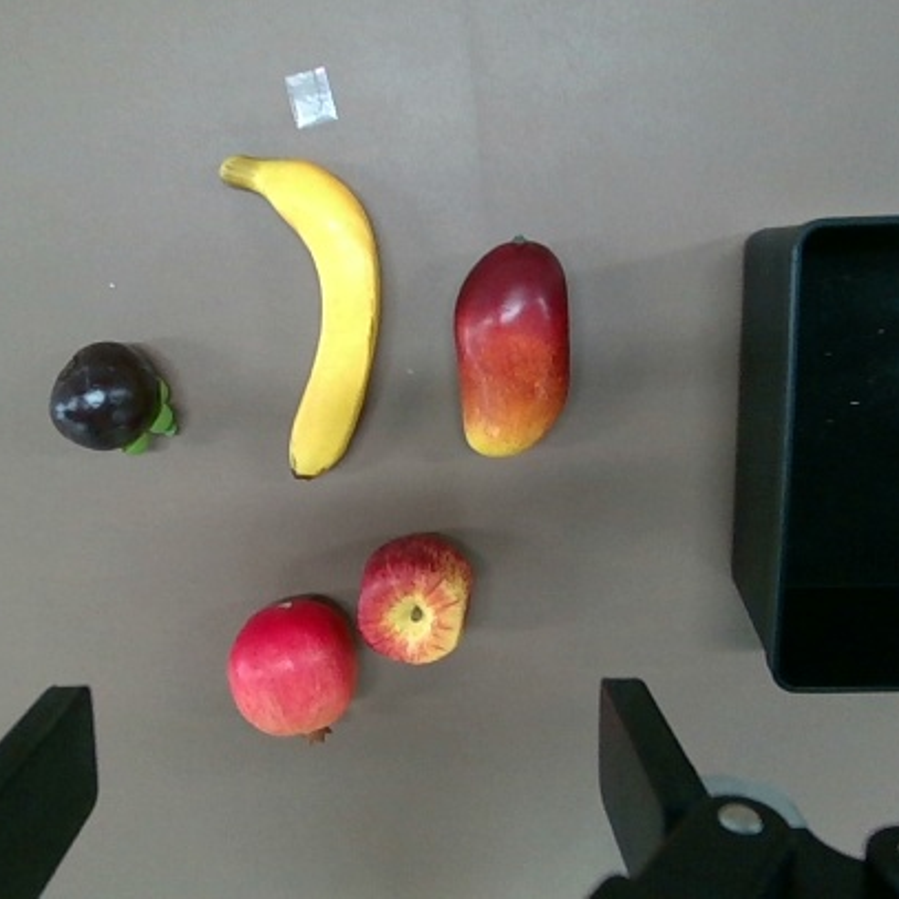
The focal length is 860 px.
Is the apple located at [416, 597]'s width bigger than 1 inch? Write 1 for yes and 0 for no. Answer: 1
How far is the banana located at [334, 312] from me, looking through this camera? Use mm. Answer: I'd say 474 millimeters.
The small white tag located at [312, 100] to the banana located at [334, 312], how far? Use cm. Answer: Estimated: 12.3 centimeters.
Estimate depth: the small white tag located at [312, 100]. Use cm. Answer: It's 48.5 centimeters away.
